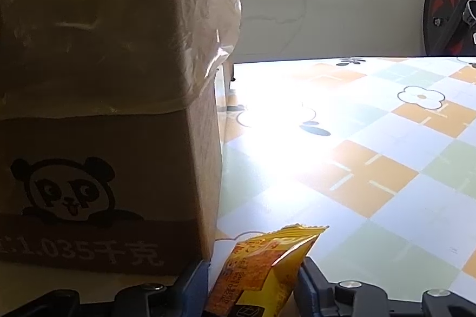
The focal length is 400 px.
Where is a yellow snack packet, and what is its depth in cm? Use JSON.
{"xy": [252, 289], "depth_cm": 12.0}
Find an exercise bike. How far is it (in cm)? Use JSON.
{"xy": [471, 16], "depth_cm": 69.8}
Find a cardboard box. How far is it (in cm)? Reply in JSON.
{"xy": [30, 6], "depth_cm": 10.0}
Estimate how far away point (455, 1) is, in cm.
104.0
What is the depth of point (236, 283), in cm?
12.3
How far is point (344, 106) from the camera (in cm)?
29.2
